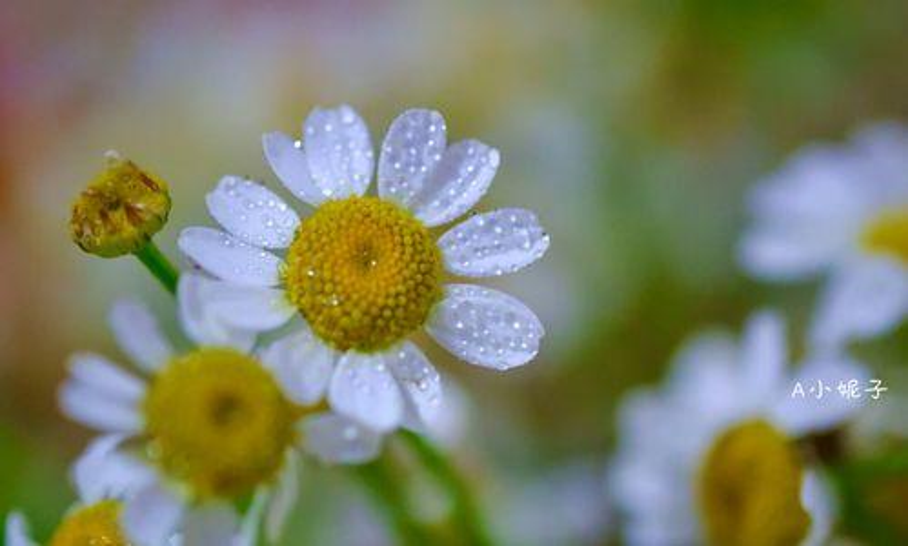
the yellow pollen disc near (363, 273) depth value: 0.129 meters
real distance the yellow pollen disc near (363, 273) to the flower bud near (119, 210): 0.014 meters
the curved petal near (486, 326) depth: 0.127 meters
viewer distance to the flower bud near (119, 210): 0.128 meters
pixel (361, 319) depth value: 0.128 meters
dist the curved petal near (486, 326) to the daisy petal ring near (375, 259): 0.008 meters
